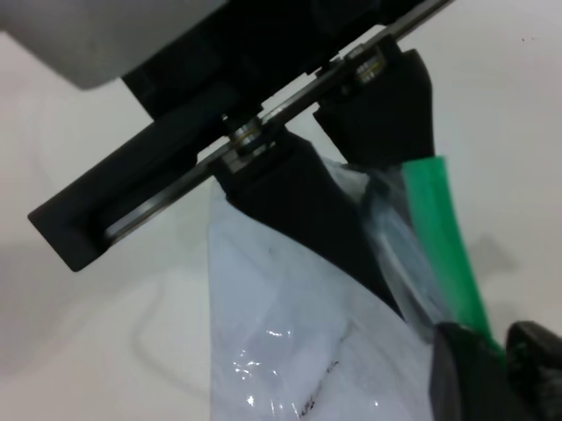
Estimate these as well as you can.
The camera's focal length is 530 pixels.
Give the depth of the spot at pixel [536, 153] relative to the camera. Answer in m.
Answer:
The camera is 0.343 m from the spot at pixel [536, 153].
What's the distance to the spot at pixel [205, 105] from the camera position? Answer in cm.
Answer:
Maybe 13.9 cm.
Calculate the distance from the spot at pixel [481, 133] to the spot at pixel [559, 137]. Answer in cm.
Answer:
Approximately 4.7 cm.
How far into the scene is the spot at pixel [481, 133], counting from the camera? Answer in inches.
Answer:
I'd say 14.2 in.
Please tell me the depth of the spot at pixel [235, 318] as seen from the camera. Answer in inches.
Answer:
It's roughly 13.7 in from the lens.
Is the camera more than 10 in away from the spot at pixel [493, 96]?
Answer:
yes
